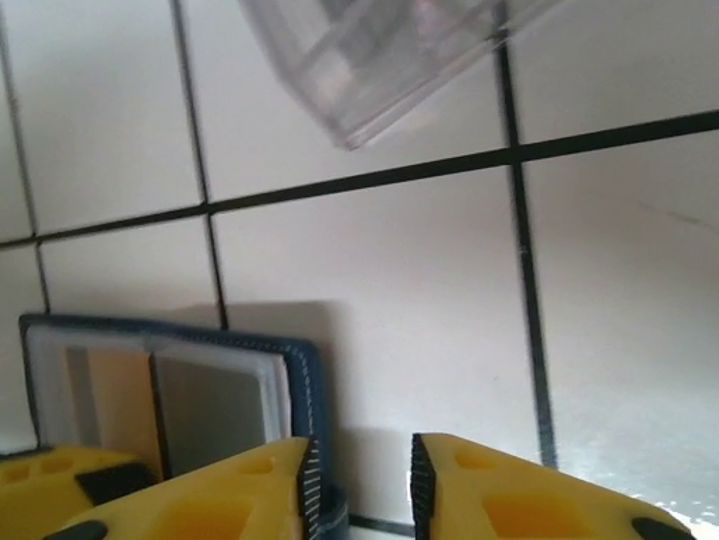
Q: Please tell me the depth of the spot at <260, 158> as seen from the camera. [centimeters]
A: 16.6 cm
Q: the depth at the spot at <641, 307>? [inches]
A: 4.8 in
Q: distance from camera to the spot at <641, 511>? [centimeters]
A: 6.5 cm
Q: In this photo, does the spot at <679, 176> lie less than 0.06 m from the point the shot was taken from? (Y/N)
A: N
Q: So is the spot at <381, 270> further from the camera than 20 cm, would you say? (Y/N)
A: N
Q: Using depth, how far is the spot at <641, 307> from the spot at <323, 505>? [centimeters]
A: 10.1 cm
